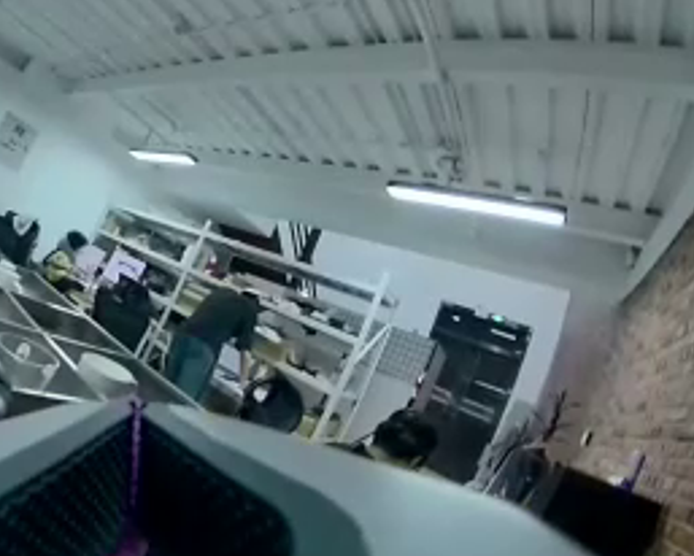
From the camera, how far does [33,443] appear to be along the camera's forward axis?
2.91 inches

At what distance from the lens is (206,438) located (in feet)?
0.32

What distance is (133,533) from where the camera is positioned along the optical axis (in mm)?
106

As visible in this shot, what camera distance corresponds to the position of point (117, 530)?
0.327 feet

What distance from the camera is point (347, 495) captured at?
0.09 meters

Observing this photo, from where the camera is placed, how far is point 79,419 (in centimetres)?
9.1
